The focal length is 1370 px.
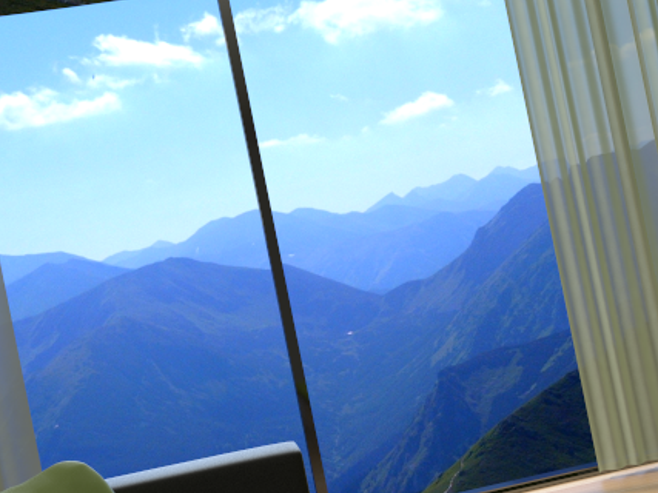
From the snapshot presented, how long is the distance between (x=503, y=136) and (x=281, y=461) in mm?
8743

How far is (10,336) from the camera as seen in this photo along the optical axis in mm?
5189

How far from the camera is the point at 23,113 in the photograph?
11.4 meters

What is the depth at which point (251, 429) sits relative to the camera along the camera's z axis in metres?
11.6

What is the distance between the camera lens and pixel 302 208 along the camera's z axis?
11.7 meters

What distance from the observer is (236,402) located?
37.9ft

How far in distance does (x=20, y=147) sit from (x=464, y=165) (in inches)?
145

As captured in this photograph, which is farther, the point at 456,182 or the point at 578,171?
the point at 456,182

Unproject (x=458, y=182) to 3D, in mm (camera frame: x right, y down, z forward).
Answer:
(1107, -545, 11638)

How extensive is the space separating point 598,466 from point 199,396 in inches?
256

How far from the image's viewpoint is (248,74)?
11710 millimetres

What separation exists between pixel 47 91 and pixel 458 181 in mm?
3511

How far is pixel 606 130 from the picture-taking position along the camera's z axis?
548 cm

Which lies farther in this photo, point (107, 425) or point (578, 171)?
point (107, 425)

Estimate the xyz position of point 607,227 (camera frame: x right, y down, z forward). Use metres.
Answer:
(1.12, -0.08, 5.45)

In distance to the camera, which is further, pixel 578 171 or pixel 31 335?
pixel 31 335

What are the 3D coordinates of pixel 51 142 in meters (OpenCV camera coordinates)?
(-2.28, -0.86, 11.41)

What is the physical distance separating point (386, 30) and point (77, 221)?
10.0 feet

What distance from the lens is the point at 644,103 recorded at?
5.47m

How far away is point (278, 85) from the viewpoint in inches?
462

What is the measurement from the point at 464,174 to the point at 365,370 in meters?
1.87
